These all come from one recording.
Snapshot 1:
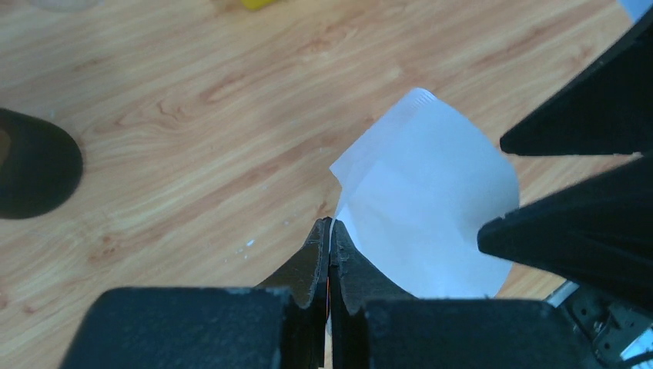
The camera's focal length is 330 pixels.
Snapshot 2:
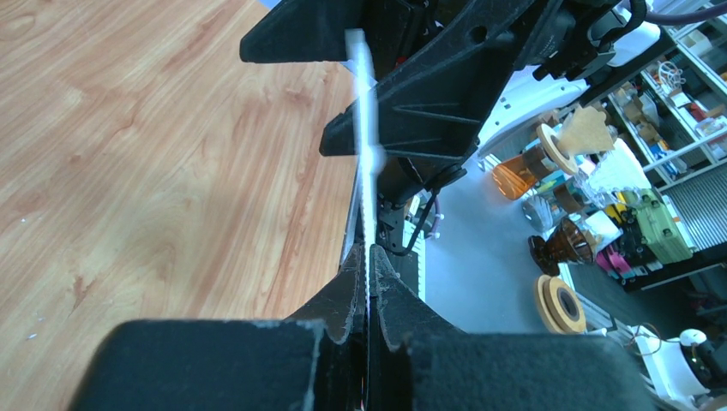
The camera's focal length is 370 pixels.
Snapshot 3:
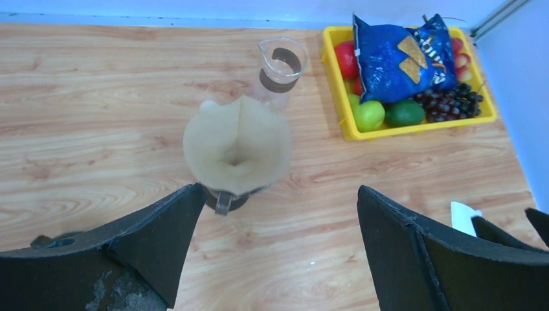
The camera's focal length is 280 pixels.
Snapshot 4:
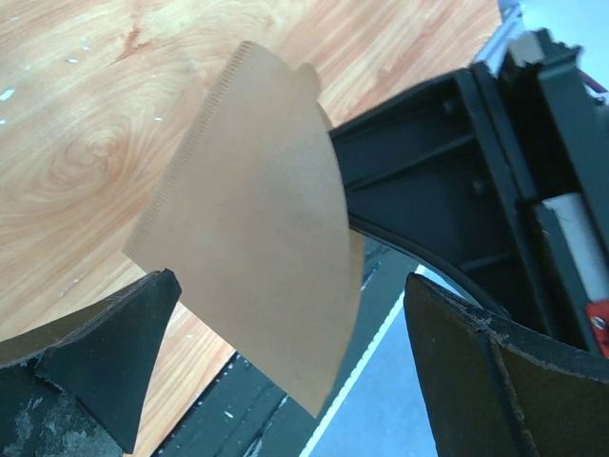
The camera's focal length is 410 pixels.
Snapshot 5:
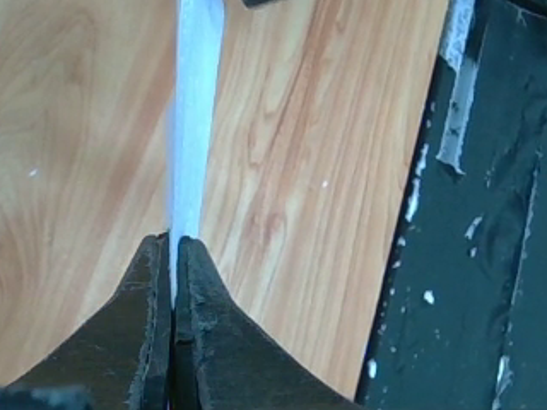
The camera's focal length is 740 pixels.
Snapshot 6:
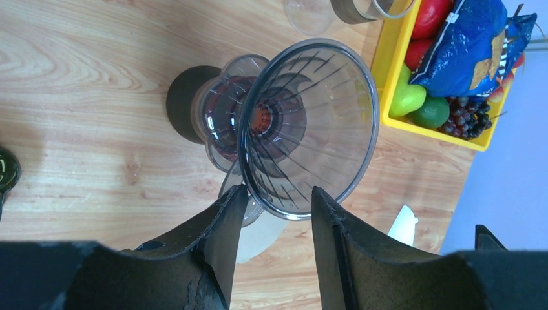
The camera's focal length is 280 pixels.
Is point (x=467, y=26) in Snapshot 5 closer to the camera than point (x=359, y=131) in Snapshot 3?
yep
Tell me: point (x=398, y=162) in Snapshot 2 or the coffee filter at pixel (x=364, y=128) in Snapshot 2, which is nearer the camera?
the coffee filter at pixel (x=364, y=128) in Snapshot 2
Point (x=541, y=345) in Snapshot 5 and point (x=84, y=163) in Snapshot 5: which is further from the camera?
point (x=541, y=345) in Snapshot 5
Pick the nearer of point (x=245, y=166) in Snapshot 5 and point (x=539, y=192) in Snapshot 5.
point (x=245, y=166) in Snapshot 5
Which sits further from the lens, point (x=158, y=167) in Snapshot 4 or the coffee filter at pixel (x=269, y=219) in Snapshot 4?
point (x=158, y=167) in Snapshot 4
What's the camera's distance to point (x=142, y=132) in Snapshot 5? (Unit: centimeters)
approximately 30.6cm
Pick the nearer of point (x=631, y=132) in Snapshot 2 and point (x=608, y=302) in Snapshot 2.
point (x=608, y=302) in Snapshot 2
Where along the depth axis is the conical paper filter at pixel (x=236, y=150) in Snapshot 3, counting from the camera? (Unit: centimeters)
approximately 28.5cm
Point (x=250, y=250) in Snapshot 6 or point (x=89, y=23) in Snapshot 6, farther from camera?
point (x=250, y=250) in Snapshot 6
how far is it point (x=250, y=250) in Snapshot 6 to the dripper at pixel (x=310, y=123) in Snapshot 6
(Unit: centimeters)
approximately 28.4cm
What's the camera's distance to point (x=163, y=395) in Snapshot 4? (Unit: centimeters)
approximately 26.2cm
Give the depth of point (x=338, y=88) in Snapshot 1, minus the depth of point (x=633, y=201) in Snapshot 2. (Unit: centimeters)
-348.8cm
